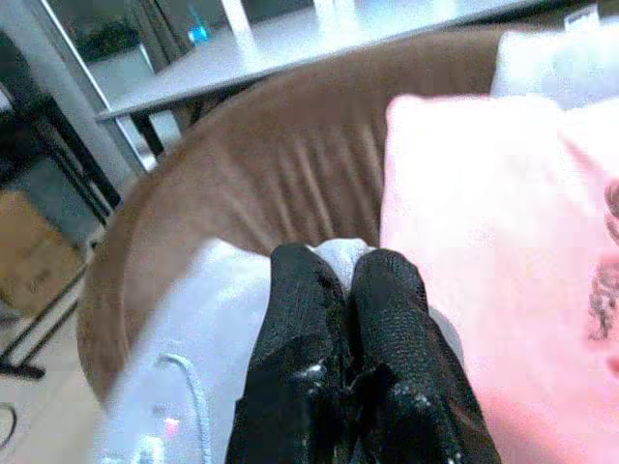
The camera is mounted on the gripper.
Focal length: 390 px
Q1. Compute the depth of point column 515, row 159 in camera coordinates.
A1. The distance between the lens and point column 515, row 159 is 29.4 cm.

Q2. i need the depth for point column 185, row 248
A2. The range from the camera to point column 185, row 248 is 53.0 cm.

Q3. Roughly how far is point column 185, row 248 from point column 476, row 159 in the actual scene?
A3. A straight line from point column 185, row 248 to point column 476, row 159 would be 38.1 cm long.

